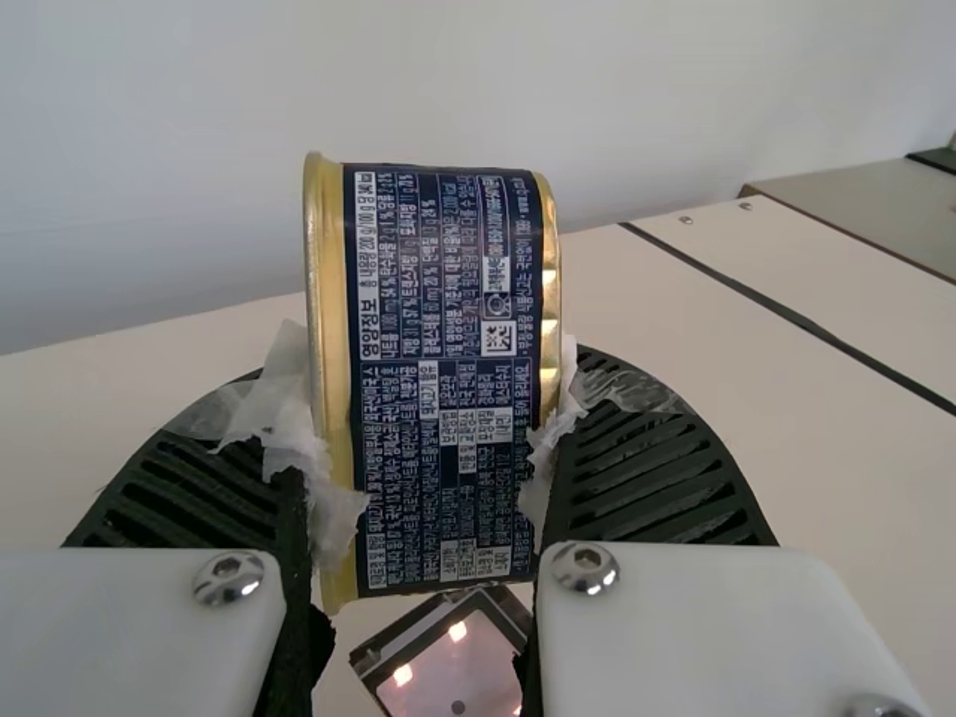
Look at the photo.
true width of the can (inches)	1.8
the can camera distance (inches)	4.0
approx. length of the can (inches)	3.1
